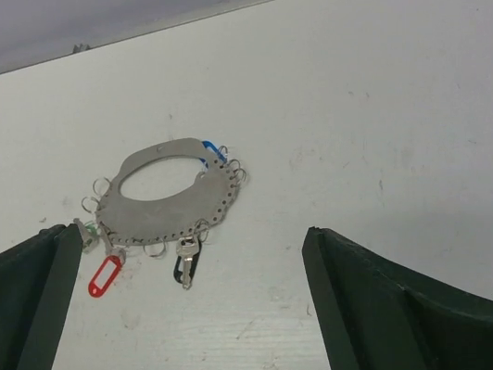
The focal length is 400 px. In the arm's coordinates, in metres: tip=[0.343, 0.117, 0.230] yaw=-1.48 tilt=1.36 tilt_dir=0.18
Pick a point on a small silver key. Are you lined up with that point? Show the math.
Small silver key: at (189, 243)
Spot straight below the gripper: (303, 319)
Error right in the image: about -0.106 m
Error up in the image: about 0.082 m
Image right, in the arm's axes = (cos(yaw), sin(yaw)) = (cos(-1.48), sin(-1.48)) = (0.091, -0.996)
Image up, in the arm's axes = (-sin(yaw), cos(yaw)) = (0.996, 0.091)
Move = error right * image right + error up * image up = -0.106 * (0.091, -0.996) + 0.082 * (0.996, 0.091) = (0.072, 0.113) m
New position = tip + move = (0.343, 0.117) + (0.072, 0.113) = (0.415, 0.230) m
Length of the move = sqrt(0.072^2 + 0.113^2) = 0.134 m
Lined up (within 0.02 m)? 0.134 >= 0.02, so no
